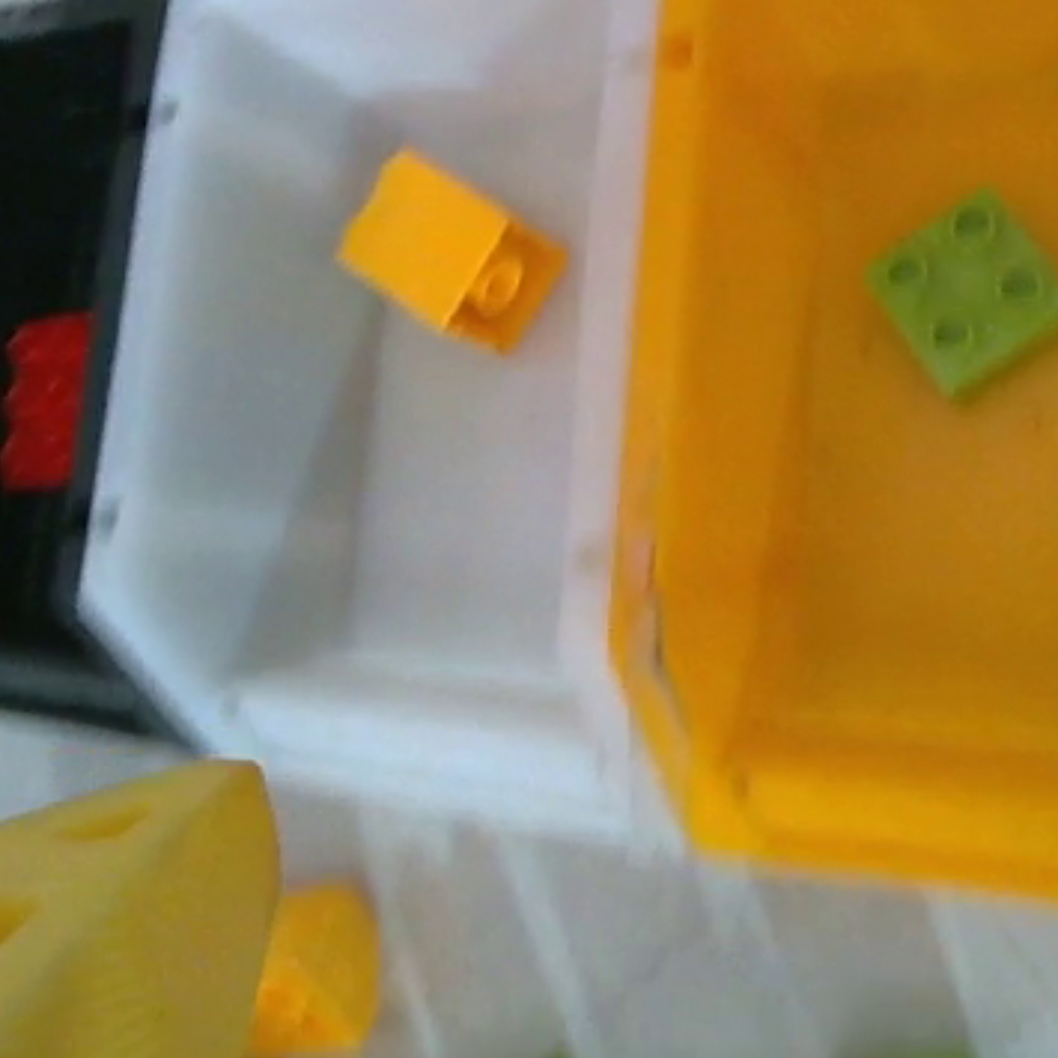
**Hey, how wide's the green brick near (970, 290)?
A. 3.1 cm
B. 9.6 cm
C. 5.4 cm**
A.

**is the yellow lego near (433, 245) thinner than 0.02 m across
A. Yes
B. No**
B.

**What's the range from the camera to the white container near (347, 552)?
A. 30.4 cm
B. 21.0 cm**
A.

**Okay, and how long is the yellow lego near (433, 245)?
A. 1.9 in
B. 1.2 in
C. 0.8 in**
A.

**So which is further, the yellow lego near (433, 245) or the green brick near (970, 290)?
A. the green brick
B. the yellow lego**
B.

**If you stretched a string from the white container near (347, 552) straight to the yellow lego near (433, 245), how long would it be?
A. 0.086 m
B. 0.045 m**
A.

